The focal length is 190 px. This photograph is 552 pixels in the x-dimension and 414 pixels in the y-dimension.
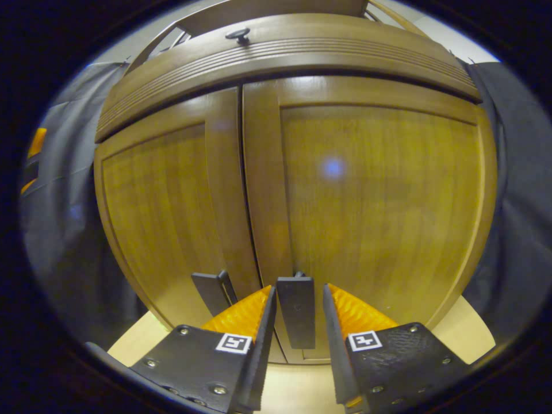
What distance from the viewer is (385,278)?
16.4 centimetres

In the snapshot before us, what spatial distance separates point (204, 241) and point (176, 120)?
0.488ft

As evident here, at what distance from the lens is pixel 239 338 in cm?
6.1

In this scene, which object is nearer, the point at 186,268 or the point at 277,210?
the point at 277,210

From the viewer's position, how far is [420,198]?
0.442 ft

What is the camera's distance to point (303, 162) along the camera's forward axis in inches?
5.68

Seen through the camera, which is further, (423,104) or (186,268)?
(186,268)

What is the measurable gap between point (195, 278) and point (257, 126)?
0.534 feet

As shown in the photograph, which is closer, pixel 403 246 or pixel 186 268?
pixel 403 246

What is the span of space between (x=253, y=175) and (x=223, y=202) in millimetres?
40

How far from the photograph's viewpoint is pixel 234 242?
172 millimetres

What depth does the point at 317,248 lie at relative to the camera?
0.539ft

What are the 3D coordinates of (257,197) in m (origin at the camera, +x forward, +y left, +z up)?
(0.157, 0.016, 0.009)

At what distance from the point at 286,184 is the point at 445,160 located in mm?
166

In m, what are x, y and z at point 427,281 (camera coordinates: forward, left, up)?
(0.157, -0.195, -0.111)

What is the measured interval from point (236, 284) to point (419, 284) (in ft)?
0.761

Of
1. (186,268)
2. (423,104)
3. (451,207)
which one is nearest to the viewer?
(423,104)

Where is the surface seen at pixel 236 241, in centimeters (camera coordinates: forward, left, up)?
(17.1, 3.9, -3.7)

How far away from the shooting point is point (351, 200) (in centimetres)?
14.7

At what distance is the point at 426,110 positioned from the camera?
0.108 meters

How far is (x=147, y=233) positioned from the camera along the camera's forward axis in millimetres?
199

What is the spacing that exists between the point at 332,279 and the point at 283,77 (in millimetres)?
231

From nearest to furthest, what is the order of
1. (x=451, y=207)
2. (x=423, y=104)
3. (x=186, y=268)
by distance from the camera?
(x=423, y=104) → (x=451, y=207) → (x=186, y=268)
